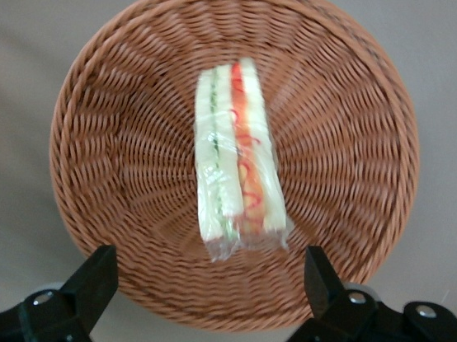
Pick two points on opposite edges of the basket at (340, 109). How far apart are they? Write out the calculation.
Real size: about 28.8 cm
Opposite edges: (106, 23), (364, 281)
Apparent size = sqrt((364 - 106)^2 + (281 - 23)^2) = 365 px
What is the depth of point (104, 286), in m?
0.134
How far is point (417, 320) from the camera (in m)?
0.092
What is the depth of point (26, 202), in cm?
33.1
